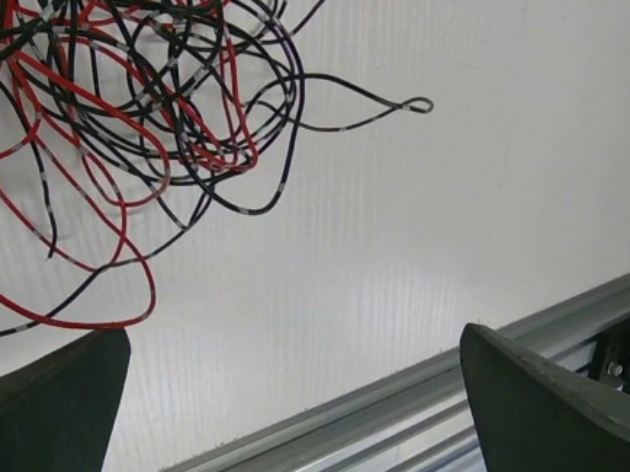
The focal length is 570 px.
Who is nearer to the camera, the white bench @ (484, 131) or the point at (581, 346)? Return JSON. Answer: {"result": "white bench @ (484, 131)"}
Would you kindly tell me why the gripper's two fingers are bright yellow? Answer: They aren't yellow; they're black.
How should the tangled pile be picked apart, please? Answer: Gently, one strand at a time, without yanking.
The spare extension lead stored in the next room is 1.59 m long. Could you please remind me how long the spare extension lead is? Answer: The spare extension lead is 1.59 m long.
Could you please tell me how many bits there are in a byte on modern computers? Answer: Eight bits
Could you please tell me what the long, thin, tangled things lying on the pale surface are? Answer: Wires
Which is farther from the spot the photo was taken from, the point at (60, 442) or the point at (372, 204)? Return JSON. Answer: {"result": "point at (372, 204)"}
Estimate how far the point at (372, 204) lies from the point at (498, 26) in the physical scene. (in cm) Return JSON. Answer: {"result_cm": 10.8}
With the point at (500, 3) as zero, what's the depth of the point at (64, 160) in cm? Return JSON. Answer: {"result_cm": -9.2}
